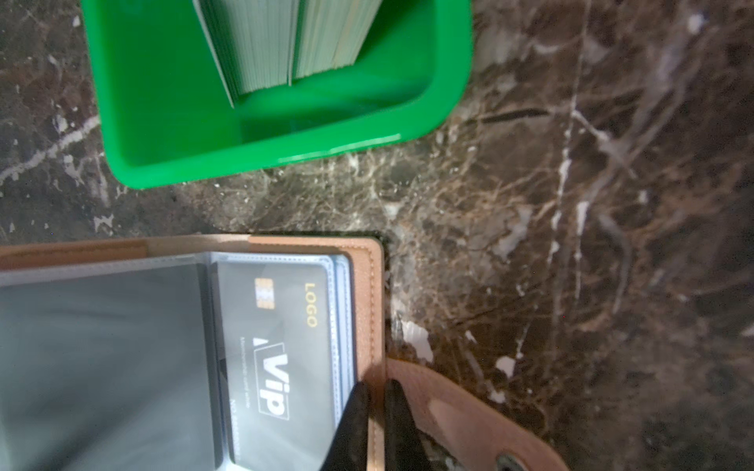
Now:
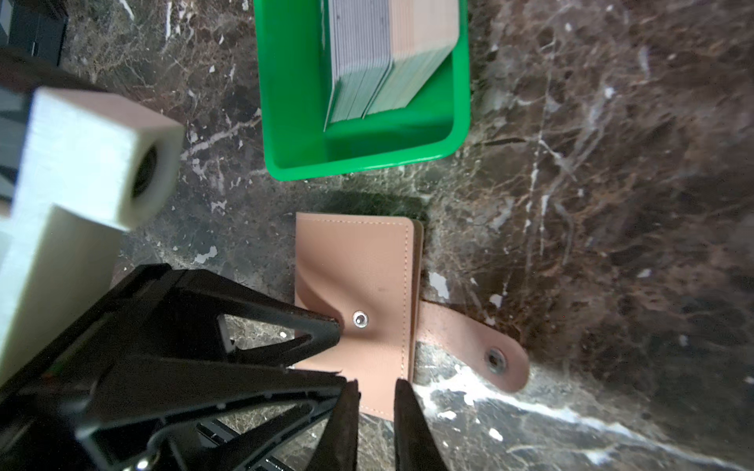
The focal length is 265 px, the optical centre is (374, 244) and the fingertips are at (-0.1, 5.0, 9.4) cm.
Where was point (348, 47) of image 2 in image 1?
out of view
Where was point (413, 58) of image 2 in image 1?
out of view
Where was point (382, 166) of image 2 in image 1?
[318, 154]
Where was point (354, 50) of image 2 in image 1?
out of view
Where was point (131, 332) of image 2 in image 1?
out of view
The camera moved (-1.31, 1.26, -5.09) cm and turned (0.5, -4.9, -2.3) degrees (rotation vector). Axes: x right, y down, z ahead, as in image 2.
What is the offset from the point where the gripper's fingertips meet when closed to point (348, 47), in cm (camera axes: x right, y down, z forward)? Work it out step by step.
Match in image 1: out of view, so can't triangulate
Depth ≈ 10.3 cm
Right of the camera ≈ -1.0 cm
Down from the camera ≈ -7.2 cm
Offset = (right, down, depth) - fingertips = (-1.0, -7.2, 10.3) - (-0.1, 5.0, 9.4) = (-0.9, -12.2, 0.9) cm
If I closed now, would that point be between the fingertips? no
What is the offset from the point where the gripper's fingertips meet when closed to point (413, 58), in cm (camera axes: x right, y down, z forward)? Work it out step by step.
Match in image 1: out of view, so can't triangulate
Depth ≈ 9.6 cm
Right of the camera ≈ 1.4 cm
Down from the camera ≈ -6.3 cm
Offset = (right, down, depth) - fingertips = (1.4, -6.3, 9.6) - (-0.1, 5.0, 9.4) = (1.5, -11.3, 0.2) cm
If I closed now, would that point be between the fingertips? no
